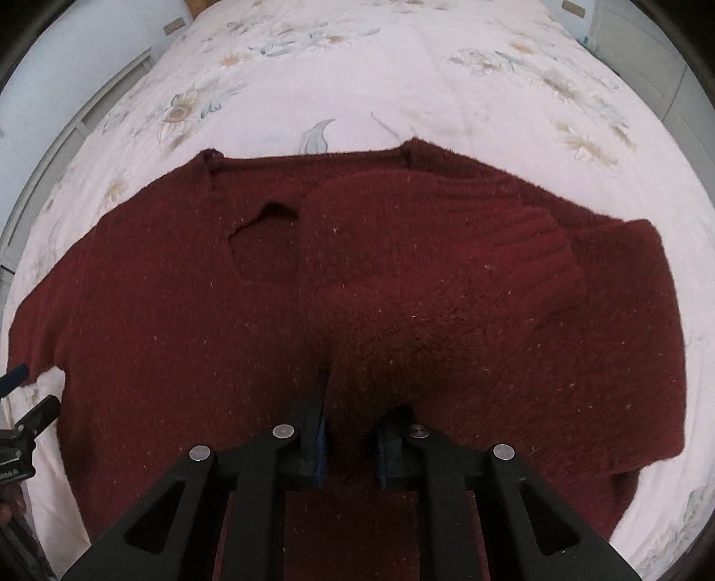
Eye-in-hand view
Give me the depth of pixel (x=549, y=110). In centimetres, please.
The camera is 18.9 cm from pixel (x=549, y=110).
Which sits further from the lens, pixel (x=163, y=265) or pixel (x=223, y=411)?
Pixel (x=163, y=265).
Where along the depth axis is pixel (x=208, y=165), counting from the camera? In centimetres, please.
I'd estimate 18.8 cm.
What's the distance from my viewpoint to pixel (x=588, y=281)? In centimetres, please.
Approximately 12.0 cm.
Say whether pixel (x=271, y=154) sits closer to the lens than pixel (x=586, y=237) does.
no
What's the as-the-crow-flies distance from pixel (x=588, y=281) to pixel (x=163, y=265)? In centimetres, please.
~29.1 cm
